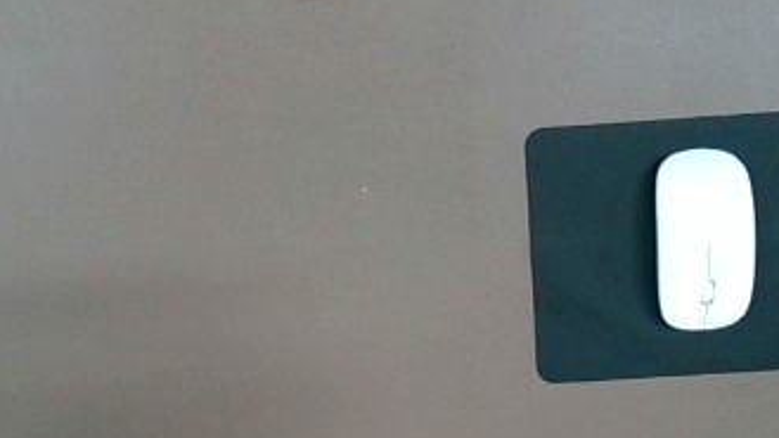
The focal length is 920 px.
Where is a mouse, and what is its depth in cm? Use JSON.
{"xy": [704, 200], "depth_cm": 55.5}
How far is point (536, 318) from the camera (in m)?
0.582
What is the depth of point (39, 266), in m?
0.594
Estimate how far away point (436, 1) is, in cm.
56.3
